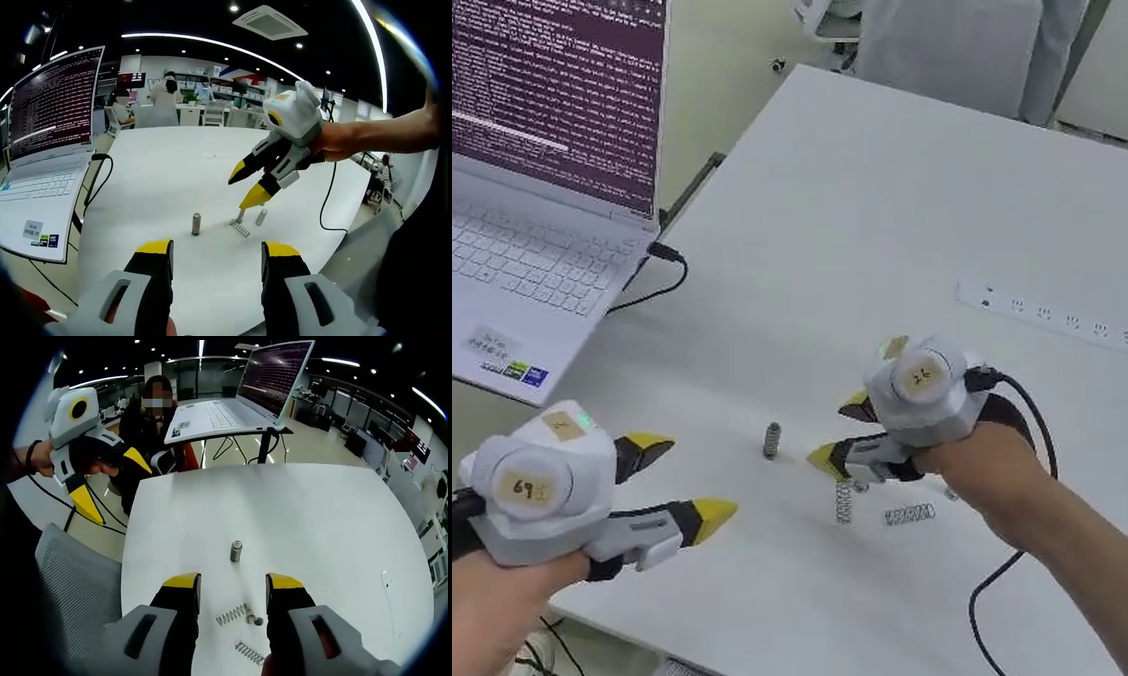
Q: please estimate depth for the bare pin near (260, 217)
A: roughly 0.351 metres
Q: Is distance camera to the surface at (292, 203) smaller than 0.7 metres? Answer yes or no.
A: yes
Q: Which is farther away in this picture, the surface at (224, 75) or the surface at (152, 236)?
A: the surface at (224, 75)
